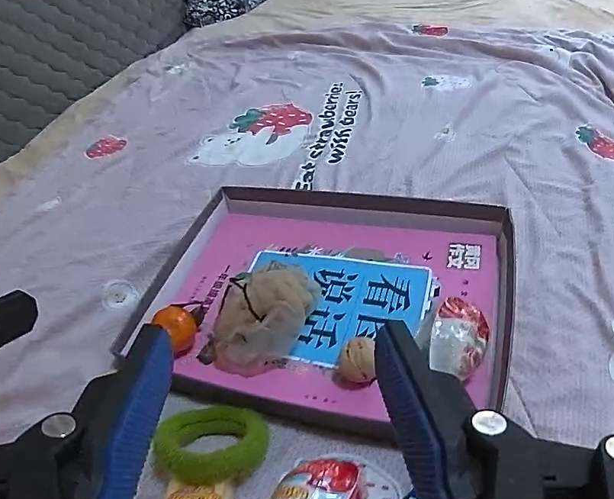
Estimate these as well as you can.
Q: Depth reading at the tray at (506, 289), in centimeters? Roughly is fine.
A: 36 centimetres.
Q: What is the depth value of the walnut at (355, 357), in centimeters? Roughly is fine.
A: 33 centimetres.
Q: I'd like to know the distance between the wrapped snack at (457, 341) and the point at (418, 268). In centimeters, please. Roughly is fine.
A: 12 centimetres.
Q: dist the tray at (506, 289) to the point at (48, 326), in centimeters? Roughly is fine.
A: 42 centimetres.
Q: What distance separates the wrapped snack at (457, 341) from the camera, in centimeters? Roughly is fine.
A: 30 centimetres.
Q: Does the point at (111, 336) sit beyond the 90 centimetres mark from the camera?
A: No.
